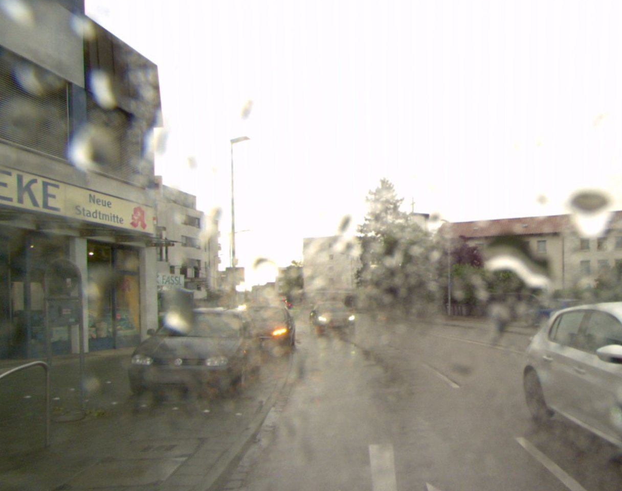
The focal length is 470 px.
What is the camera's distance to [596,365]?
3433 millimetres

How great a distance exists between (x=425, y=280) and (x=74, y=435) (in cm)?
4290

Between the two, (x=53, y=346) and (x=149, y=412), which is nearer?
(x=149, y=412)

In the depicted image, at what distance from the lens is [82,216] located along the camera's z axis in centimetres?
1385

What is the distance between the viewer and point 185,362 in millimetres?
7579

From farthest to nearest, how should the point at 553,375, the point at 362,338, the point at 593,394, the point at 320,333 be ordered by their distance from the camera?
1. the point at 320,333
2. the point at 362,338
3. the point at 553,375
4. the point at 593,394

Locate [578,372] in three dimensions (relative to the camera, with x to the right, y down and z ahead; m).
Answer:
(2.58, 1.21, 3.94)

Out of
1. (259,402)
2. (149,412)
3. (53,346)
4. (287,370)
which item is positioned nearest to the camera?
(149,412)

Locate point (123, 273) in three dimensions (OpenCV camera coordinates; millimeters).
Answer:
(-5453, 982, 16131)

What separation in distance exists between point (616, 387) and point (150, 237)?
47.7 feet

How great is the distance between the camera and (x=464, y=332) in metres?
20.1

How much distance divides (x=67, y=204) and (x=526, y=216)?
54944 mm

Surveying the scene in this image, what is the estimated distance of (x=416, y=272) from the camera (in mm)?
46173

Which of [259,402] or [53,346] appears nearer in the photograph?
[259,402]

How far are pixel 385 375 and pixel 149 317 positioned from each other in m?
8.77

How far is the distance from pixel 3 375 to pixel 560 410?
1119cm

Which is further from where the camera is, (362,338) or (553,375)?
(362,338)

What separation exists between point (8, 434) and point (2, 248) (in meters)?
10.2

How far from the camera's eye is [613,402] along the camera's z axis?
3323mm

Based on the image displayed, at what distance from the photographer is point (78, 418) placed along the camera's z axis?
7.14 meters

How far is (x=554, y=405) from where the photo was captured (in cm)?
444

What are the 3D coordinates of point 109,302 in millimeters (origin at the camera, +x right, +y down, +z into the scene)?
(-5411, 1747, 14819)

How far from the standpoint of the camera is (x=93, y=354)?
46.2 feet
